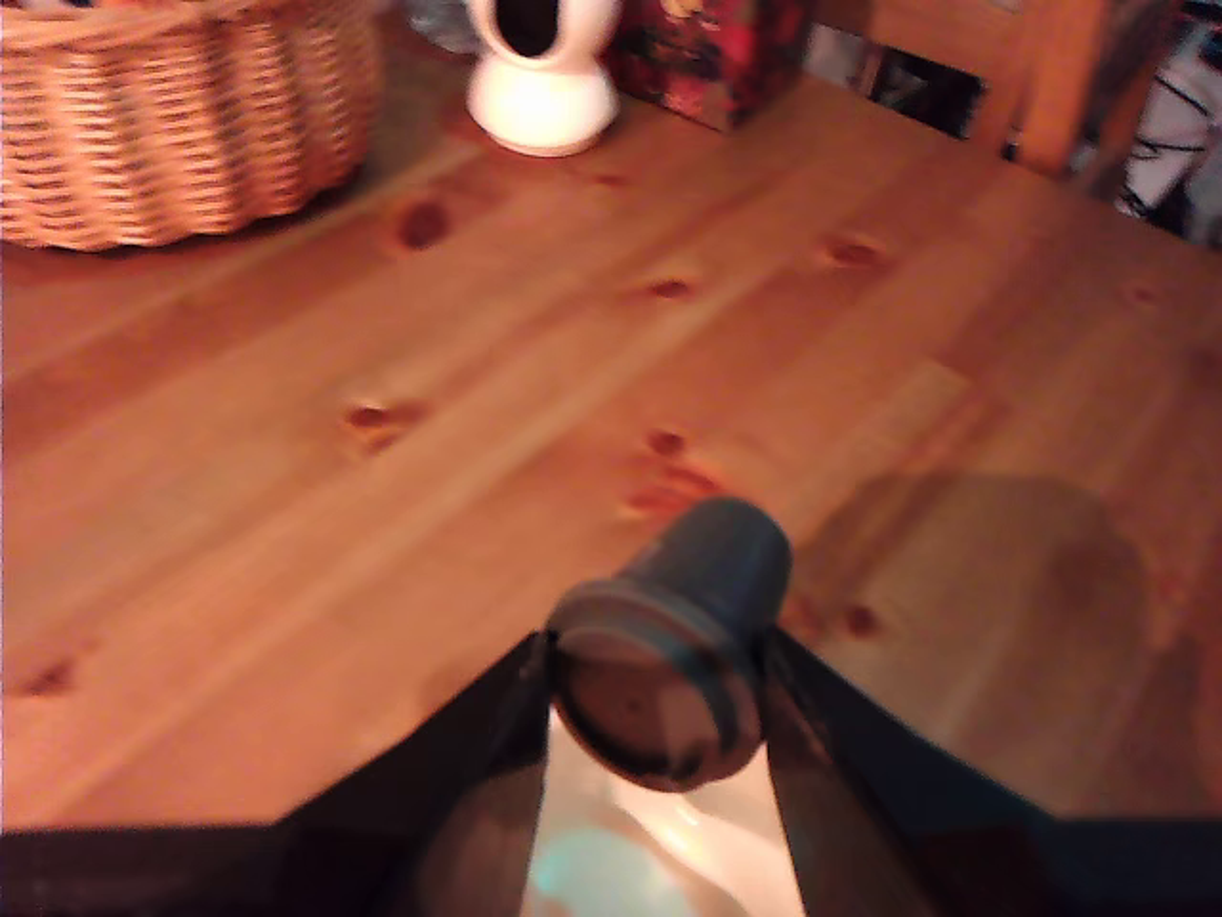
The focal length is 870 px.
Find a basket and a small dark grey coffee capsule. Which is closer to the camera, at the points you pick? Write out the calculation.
Basket: pixel (170, 115), depth ≈ 36.5 cm
Small dark grey coffee capsule: pixel (673, 625), depth ≈ 11.6 cm
Depths: 11.6 < 36.5
Closer: small dark grey coffee capsule
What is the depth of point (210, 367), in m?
0.377
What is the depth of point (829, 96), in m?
0.573
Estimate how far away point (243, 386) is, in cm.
37.1
